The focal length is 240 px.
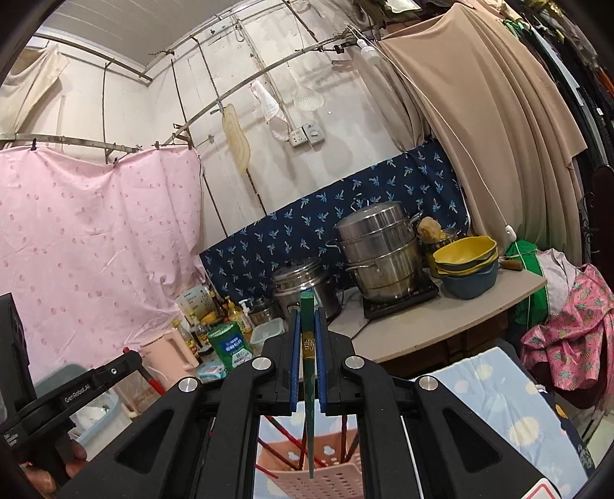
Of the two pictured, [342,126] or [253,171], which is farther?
[253,171]

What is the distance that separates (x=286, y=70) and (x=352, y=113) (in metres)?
0.503

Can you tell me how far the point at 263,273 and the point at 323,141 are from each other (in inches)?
30.99

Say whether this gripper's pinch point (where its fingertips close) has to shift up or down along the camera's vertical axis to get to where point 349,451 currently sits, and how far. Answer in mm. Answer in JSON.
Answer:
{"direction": "down", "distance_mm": 245}

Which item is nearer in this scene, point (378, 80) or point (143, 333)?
point (143, 333)

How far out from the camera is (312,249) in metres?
1.174

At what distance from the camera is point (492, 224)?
835 millimetres

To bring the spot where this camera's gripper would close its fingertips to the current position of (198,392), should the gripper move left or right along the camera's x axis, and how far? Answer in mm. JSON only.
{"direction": "left", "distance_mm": 35}

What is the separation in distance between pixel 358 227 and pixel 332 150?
0.622 m

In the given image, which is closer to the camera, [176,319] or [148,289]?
[148,289]

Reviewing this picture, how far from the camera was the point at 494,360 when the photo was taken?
382 mm

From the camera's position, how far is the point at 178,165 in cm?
114.6

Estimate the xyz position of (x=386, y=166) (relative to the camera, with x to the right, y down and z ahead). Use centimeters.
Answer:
(36.9, -43.1, 102.7)

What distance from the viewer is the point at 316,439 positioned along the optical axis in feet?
0.892

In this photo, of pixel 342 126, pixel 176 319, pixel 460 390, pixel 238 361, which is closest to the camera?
pixel 460 390

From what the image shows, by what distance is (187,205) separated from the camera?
3.958 ft

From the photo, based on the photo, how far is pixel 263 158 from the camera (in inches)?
48.67

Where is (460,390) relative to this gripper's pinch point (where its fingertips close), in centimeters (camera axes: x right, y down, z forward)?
(31.7, 24.0, 23.5)

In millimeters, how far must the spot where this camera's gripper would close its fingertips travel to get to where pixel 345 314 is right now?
877

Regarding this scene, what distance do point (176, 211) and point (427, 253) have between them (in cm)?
125.2

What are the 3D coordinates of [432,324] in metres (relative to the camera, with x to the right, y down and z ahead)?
(0.367, 0.198, 0.619)

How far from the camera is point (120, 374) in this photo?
13.8cm

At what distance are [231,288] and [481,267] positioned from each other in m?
1.237

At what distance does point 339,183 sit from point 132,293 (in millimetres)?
1057

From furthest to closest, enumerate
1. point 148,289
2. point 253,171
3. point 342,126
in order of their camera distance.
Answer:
1. point 253,171
2. point 342,126
3. point 148,289

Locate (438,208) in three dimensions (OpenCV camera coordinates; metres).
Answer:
(0.587, -0.225, 0.946)

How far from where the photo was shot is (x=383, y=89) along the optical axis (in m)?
0.933
